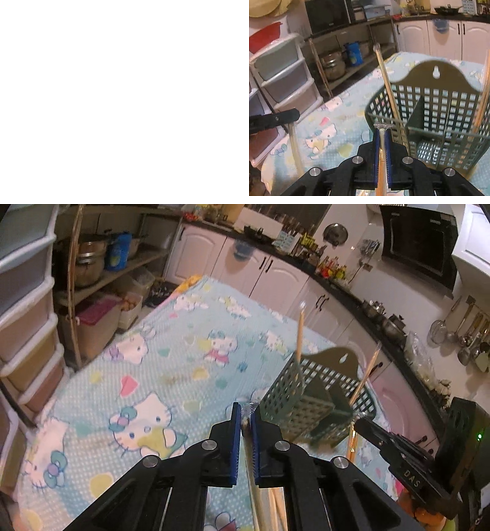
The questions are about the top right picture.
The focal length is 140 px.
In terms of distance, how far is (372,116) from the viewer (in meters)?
0.198

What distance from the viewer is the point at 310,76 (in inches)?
35.00

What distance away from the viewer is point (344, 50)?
104.5 centimetres

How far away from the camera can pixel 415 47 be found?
157.6 centimetres

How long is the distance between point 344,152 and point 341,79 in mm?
802

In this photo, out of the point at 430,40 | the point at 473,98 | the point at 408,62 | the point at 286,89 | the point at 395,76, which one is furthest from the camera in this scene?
the point at 430,40

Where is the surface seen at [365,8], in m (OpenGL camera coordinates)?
(-0.059, 0.899, -1.174)

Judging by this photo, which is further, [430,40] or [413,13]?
[413,13]

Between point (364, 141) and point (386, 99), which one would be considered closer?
point (386, 99)

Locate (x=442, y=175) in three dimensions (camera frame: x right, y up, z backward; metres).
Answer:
(0.038, -0.042, -0.058)

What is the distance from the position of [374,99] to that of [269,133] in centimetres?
80.2

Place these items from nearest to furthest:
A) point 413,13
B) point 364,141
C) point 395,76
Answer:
point 364,141
point 395,76
point 413,13

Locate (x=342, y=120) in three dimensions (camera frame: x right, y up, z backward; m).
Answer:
(-0.076, -0.062, -0.371)

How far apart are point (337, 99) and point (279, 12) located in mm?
1006

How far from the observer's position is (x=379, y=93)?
0.221 meters

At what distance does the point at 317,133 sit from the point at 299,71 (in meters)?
0.614

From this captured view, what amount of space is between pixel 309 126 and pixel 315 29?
27.45 inches

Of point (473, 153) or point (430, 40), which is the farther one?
point (430, 40)

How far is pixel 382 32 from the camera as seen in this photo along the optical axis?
1.686 m

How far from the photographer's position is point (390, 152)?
3.32 inches

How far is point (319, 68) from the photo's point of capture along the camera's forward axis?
33.36 inches

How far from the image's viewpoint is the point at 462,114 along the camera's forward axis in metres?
0.182

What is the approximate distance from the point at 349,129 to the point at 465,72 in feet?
1.490
